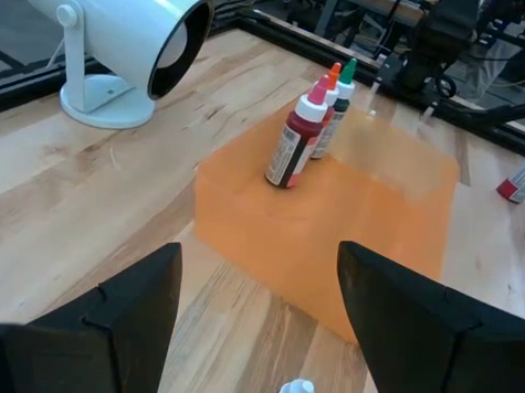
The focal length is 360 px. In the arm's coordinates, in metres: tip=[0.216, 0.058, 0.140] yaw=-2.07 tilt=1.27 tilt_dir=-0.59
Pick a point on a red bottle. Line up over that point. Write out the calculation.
Red bottle: pixel (300, 131)
Spot straight below the gripper: below the image
Error right in the image ≈ 0.077 m
Error up in the image ≈ 0.238 m
Image right, in the arm's axes = (cos(yaw), sin(yaw)) = (cos(-2.07), sin(-2.07)) = (-0.479, -0.878)
Image up, in the arm's axes = (-sin(yaw), cos(yaw)) = (0.878, -0.479)
Move = error right · image right + error up · image up = 0.077 · (-0.479, -0.878) + 0.238 · (0.878, -0.479) = (0.172, -0.182) m
New position = tip + move = (0.216, 0.058) + (0.172, -0.182) = (0.388, -0.124) m
Length of the move = √(0.172² + (-0.182)²) = 0.250 m
Lined up already (within 0.02 m)? 0.250 ≥ 0.02, so no
